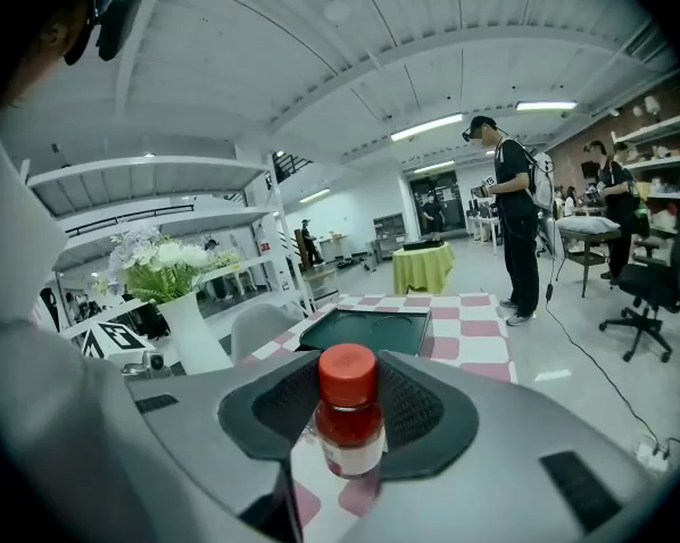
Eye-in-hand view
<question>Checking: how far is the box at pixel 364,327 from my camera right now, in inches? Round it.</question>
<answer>14</answer>
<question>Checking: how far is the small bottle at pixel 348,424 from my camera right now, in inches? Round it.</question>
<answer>3</answer>
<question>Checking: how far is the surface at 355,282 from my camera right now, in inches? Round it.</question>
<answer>145</answer>
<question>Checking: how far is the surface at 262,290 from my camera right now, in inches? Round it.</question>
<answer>159</answer>
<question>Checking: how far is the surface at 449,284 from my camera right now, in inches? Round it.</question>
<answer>91</answer>
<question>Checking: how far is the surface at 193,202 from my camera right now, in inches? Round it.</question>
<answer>214</answer>
